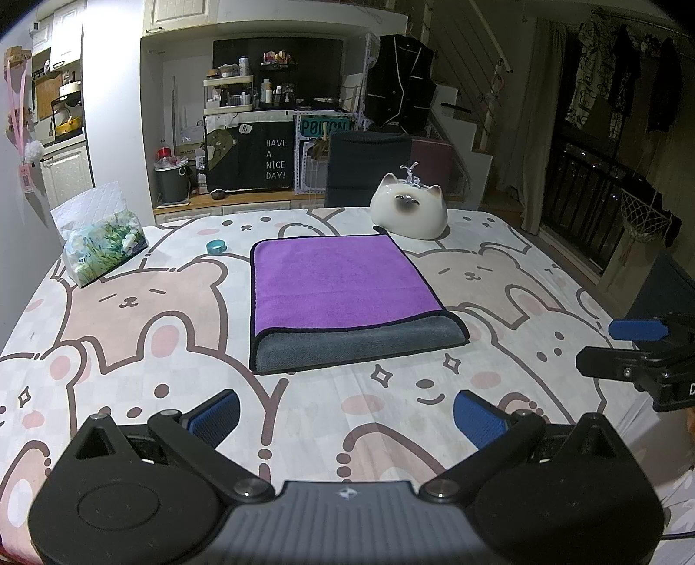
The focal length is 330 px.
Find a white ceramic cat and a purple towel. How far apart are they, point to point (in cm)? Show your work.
White ceramic cat: pixel (408, 213), depth ≈ 65.2 cm
Purple towel: pixel (335, 283), depth ≈ 52.3 cm
Gap in the image plane ≈ 22.2 cm
Depth gap = 65.2 - 52.3 = 12.9 cm
Distance = sqrt(gap in the image plane^2 + depth gap^2) = sqrt(22.2^2 + 12.9^2) = 25.7 cm
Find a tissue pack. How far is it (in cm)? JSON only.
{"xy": [100, 237], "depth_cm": 47.7}
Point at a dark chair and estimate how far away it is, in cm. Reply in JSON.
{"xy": [369, 167], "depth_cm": 132.2}
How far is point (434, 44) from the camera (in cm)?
159.0
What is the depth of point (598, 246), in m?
2.185
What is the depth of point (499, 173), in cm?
280.0
